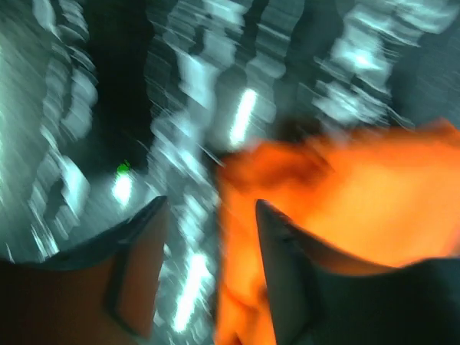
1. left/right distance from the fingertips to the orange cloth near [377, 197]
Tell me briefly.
Close to 0.102 m right.
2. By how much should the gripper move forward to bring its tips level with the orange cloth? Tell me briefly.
About 0.023 m.
